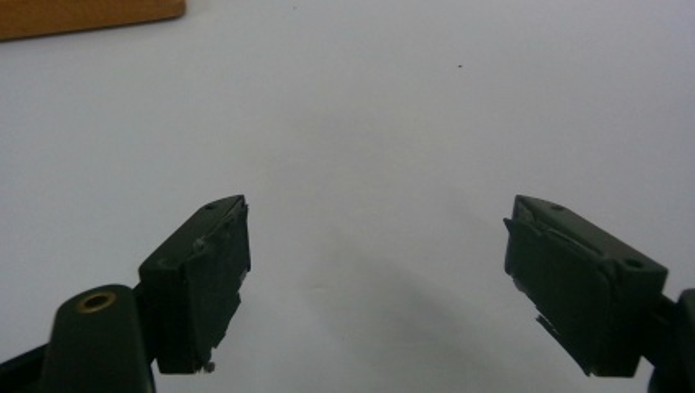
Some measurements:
Is the board @ [82, 17] nearer to the camera than the spot at pixel [494, 274], or the other way round? Answer in a sentence.
Answer:
The spot at pixel [494, 274] is closer.
What's the depth of the spot at pixel [467, 302] in this frame? Round it. Tell me briefly.
Answer:
Around 13cm.
distance from camera to the spot at pixel [408, 333]? Round it. Tell me briefly.
Answer:
Depth: 13cm.
Tell me how far into the scene the spot at pixel [315, 115] sits, measured from the camera. Round it. Answer in a sentence.
Answer:
I'd estimate 17cm.
Okay, the spot at pixel [454, 133] versus the spot at pixel [554, 310]: which one's closer to the camera? Answer in a sentence.
Answer:
The spot at pixel [554, 310] is closer to the camera.
Let me know the depth of the spot at pixel [448, 141]. Round it. Answer in a sentence.
Answer:
Its depth is about 17cm.
Estimate the real-world distance between the spot at pixel [448, 141] and the board @ [82, 17]. Round it. Tell me briefly.
Answer:
Around 20cm, point to point.
